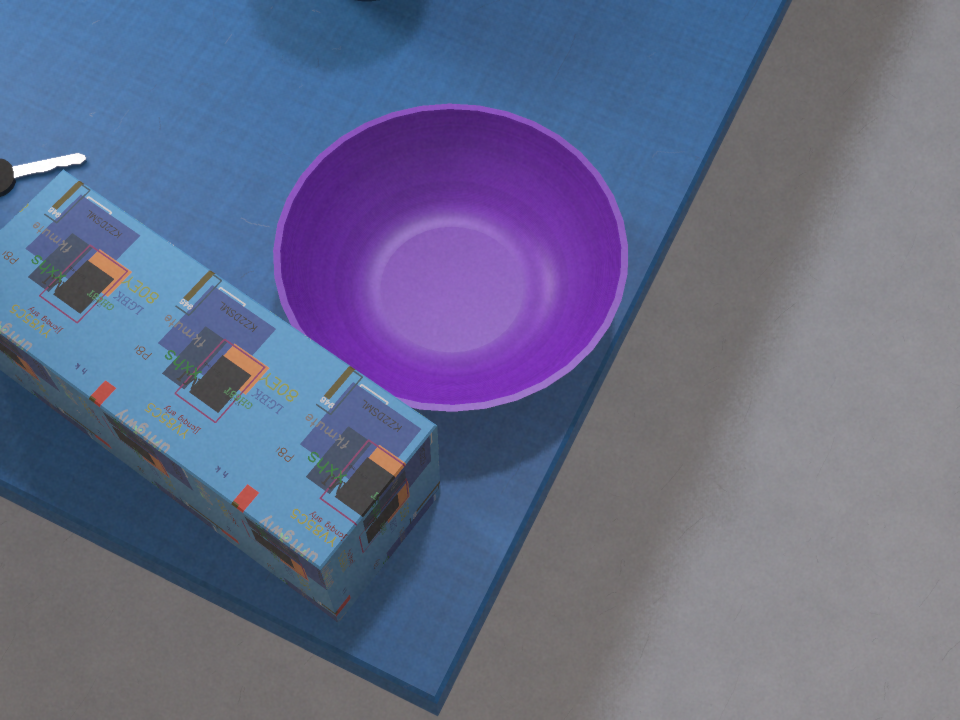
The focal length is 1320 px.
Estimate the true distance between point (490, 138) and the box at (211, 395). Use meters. about 0.19 m
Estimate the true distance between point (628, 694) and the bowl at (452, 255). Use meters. about 0.73 m
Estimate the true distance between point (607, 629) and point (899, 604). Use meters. about 0.28 m
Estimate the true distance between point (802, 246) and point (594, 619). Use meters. about 0.48 m
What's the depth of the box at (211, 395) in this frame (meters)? about 0.50 m
